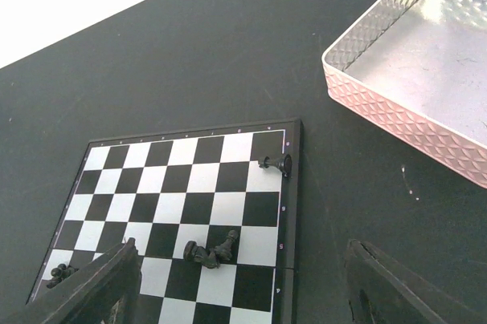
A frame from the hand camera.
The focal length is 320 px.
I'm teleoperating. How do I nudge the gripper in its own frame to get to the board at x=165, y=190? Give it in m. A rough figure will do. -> left: 0.08m, down: 0.11m and forward: 0.20m
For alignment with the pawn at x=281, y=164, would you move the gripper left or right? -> right
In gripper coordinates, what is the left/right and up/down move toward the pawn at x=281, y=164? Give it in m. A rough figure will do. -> right: 0.04m and down: 0.06m
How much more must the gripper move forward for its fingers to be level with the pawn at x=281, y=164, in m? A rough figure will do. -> about 0.17m
